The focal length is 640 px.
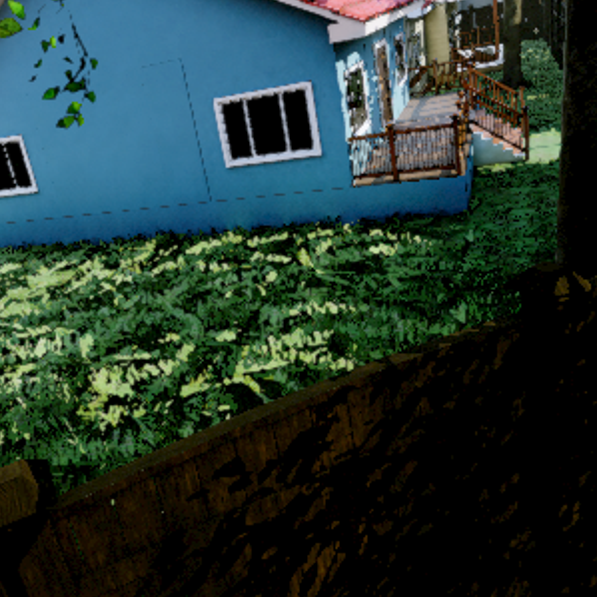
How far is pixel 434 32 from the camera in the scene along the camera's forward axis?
2771 cm

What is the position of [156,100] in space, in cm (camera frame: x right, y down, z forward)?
(-300, -415, 1288)

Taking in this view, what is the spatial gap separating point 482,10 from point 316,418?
1500 inches

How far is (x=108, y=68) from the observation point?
1282 cm

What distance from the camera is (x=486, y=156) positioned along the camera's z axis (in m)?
15.3

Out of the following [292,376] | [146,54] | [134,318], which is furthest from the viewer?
[146,54]

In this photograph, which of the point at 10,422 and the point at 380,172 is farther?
the point at 380,172

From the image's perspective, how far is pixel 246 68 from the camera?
1217 cm

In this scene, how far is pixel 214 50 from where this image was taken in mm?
12159

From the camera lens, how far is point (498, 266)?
9.99 meters

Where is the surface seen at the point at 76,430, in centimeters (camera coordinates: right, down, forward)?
(-265, 156, 730)

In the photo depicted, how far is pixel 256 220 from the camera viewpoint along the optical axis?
532 inches

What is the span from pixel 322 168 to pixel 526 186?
4.03 m

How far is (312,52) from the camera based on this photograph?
11787 millimetres

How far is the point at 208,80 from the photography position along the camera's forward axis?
490 inches

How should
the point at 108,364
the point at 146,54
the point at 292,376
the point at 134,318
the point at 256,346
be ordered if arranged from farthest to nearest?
the point at 146,54 > the point at 134,318 > the point at 108,364 > the point at 256,346 > the point at 292,376

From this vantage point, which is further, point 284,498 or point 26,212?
point 26,212

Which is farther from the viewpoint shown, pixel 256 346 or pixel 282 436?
pixel 256 346

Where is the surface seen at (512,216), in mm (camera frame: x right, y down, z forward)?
(3609, -1477, 12064)

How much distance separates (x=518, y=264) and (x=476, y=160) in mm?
5952

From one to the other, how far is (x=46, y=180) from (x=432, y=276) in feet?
30.7

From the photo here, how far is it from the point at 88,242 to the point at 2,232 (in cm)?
262

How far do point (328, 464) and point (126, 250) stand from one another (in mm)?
11106
